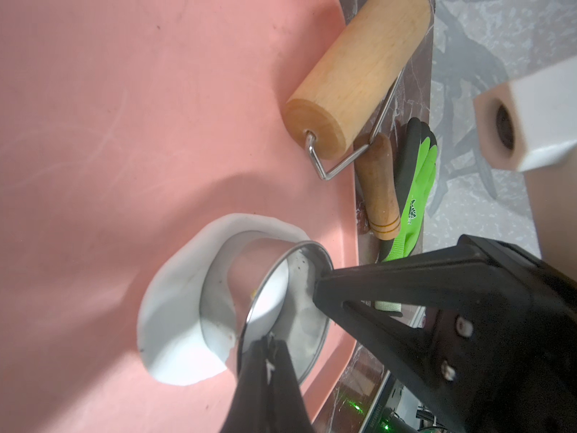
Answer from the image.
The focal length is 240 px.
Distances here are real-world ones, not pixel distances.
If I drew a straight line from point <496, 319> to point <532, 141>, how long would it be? 6.0 cm
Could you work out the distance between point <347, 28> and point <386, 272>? 12.4 cm
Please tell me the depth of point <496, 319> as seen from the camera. 9.7 cm
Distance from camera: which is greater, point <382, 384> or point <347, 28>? point <382, 384>
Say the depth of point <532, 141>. 8.7 cm
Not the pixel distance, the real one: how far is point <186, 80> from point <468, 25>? 50.7 cm
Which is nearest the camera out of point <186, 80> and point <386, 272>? point <186, 80>
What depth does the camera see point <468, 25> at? 40.9 cm
